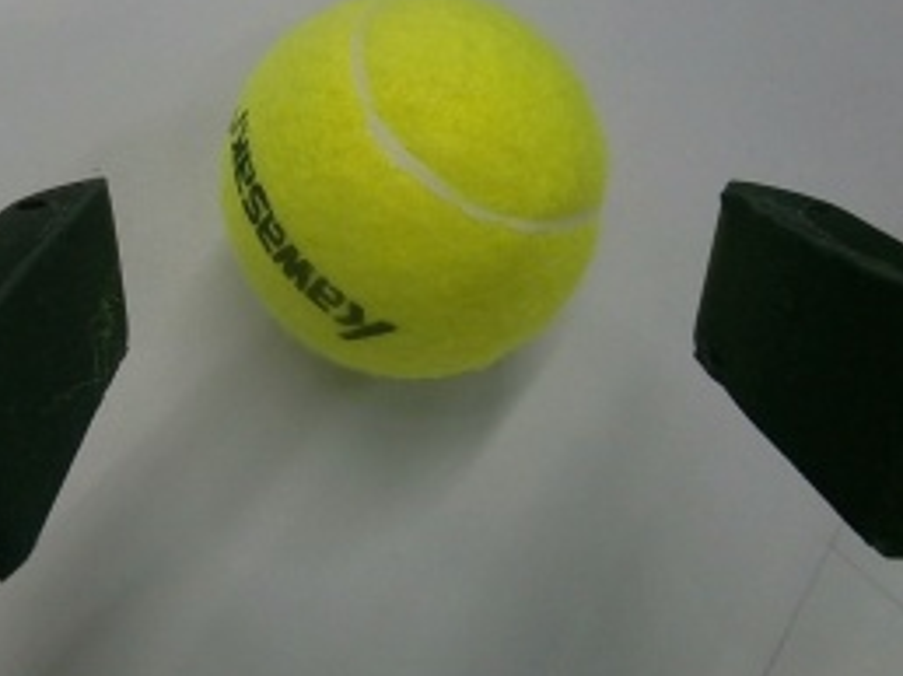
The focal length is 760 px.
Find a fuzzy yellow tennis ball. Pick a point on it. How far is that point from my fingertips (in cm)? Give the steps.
Where the fingertips would meet: pixel (397, 257), depth ~ 10.8 cm
Fuzzy yellow tennis ball: pixel (414, 183), depth ~ 10.7 cm
Ahead = object depth - fingertip depth = 10.7 - 10.8 = -0.1 cm
Right of the fingertips ~ 0.2 cm
Down from the fingertips ~ -1.0 cm
Total distance = sqrt(ahead**2 + right**2 + down**2) = sqrt((-0.1)**2 + 0.2**2 + (-1.0)**2) = 1.0 cm
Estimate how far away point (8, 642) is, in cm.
12.3
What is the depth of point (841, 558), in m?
0.158
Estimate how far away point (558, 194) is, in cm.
11.4
